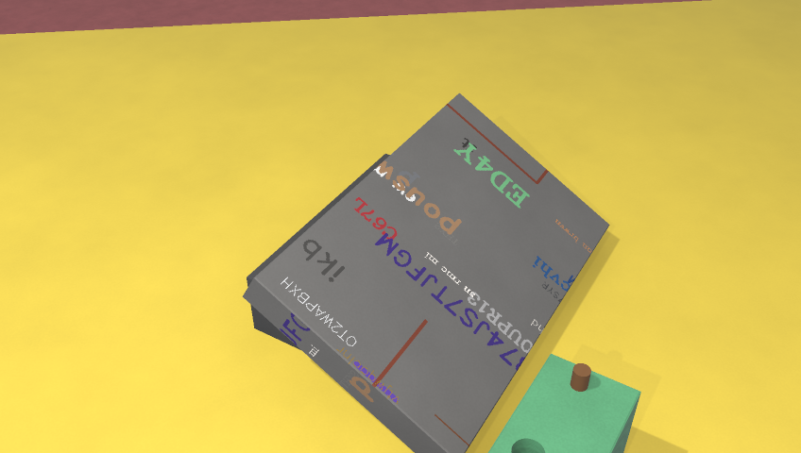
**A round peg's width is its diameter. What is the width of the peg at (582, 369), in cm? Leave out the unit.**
0.6

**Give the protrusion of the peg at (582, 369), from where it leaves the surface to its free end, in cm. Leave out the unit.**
0.7

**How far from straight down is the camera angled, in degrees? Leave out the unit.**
52

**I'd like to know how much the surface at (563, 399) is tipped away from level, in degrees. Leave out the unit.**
0

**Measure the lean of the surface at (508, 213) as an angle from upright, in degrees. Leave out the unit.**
60

